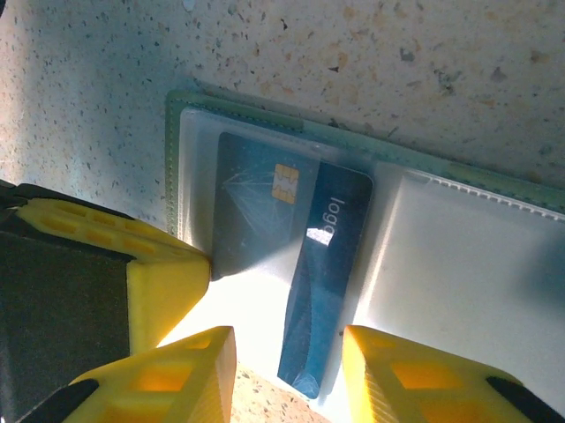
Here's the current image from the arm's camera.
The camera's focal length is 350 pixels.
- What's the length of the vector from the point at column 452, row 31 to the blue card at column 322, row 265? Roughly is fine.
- 7 cm.
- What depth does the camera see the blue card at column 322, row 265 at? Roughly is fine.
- 11 cm.
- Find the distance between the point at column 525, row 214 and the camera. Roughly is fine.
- 7 cm.
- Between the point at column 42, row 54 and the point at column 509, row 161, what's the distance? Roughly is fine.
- 23 cm.
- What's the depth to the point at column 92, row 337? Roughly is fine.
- 10 cm.
